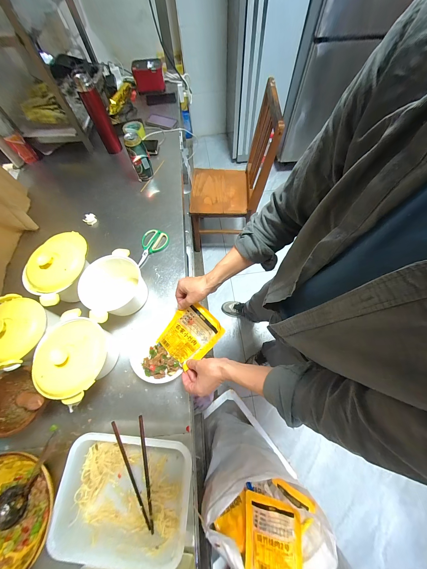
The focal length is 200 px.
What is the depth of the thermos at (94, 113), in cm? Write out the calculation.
Opposite edges: (78, 72), (119, 153)
Actual size across the view ~ 38.7 cm
Size in the image = sqrt((119 - 78)**2 + (153 - 72)**2) = 91 px
Depth = focal length * actual size / size in the image = 200 * 38.7 / 91 = 85.1 cm
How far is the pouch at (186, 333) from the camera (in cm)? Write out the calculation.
Opposite edges: (169, 354), (211, 313)
Actual size across the view ~ 15.9 cm
Size in the image = sqrt((211 - 169)**2 + (354 - 313)**2) = 59 px
Depth = focal length * actual size / size in the image = 200 * 15.9 / 59 = 53.9 cm
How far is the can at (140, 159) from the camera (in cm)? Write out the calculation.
Opposite edges: (129, 132), (149, 180)
Actual size across the view ~ 20.8 cm
Size in the image = sqrt((149 - 129)**2 + (180 - 132)**2) = 52 px
Depth = focal length * actual size / size in the image = 200 * 20.8 / 52 = 80.0 cm
